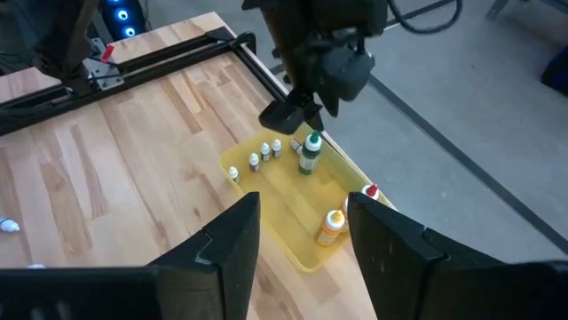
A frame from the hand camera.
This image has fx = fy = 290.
[request] what's the forward distance to the green-capped bottle seen at (310, 153) from the fingertips along the gripper's axis
Measure in centimetres. Use a full sentence.
[reply] The fingertips would draw level with the green-capped bottle seen at (310, 153) after a forward move of 39.5 cm.
[request] Do I correct left or right to get aligned with the green-capped bottle seen at (310, 153)? Use a full sentence.
[reply] To bring the tool in line with the green-capped bottle seen at (310, 153), nudge it right.
